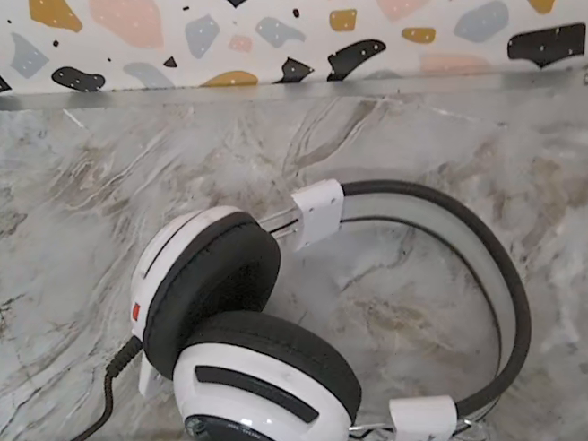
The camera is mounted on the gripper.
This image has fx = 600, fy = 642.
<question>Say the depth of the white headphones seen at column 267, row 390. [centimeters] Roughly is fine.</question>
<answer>28 cm</answer>
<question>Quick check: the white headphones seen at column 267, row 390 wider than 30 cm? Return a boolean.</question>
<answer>false</answer>
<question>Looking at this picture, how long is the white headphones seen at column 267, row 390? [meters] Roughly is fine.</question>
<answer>0.22 m</answer>
